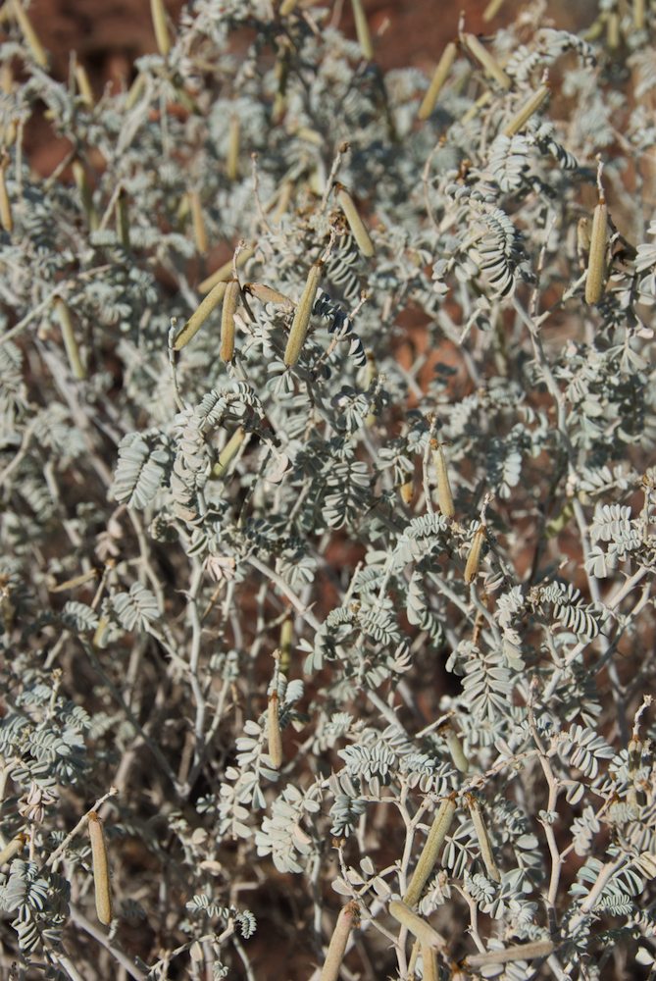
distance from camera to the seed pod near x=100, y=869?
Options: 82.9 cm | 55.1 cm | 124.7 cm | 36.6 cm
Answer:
36.6 cm
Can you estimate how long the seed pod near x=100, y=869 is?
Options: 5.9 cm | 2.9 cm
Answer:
2.9 cm
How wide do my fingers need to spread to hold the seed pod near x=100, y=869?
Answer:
0.4 cm
